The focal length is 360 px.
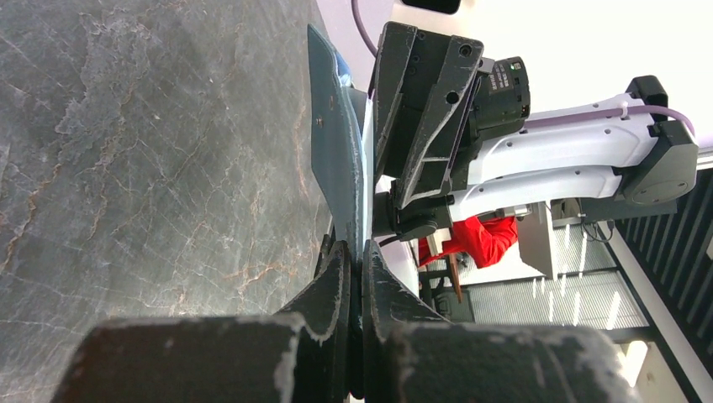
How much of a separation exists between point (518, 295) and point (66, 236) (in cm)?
484.3

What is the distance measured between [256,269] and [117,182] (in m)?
0.130

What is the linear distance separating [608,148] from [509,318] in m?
4.485

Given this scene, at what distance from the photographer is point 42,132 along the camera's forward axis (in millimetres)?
153

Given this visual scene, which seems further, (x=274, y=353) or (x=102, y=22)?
(x=102, y=22)

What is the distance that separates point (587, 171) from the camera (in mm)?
408

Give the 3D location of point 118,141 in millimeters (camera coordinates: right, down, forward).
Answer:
(-127, -32, 188)

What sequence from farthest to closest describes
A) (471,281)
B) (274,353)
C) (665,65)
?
(471,281), (665,65), (274,353)

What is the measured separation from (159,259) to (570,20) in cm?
69.7

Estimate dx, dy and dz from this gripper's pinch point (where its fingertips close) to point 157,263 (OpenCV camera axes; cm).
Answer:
(-11.1, 1.5, 4.9)

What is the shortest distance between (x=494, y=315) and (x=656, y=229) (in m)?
1.909

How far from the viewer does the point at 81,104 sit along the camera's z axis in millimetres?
172

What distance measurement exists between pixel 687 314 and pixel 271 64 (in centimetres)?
456.5

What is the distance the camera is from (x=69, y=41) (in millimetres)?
172

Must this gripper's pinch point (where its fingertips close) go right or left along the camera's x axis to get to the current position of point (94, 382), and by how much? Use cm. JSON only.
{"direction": "left", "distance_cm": 2.0}

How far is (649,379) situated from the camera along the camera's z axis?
3.602 metres

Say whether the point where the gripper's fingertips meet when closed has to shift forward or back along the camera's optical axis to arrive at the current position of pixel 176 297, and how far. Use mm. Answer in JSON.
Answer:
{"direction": "forward", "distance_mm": 58}

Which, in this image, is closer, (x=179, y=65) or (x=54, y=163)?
(x=54, y=163)

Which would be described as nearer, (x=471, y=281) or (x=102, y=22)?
(x=102, y=22)

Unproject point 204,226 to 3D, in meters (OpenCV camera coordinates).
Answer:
(-0.105, 0.016, 0.240)

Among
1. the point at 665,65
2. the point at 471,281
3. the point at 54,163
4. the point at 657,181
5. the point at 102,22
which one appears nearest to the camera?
the point at 54,163

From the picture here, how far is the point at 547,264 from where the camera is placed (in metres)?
1.120

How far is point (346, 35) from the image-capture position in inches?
25.44

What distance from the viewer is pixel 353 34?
0.643 meters

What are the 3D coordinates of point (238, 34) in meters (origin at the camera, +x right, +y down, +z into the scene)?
(-0.112, -0.152, 0.327)

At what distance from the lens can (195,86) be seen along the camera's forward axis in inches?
10.09

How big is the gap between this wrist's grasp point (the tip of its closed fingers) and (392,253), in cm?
64.6
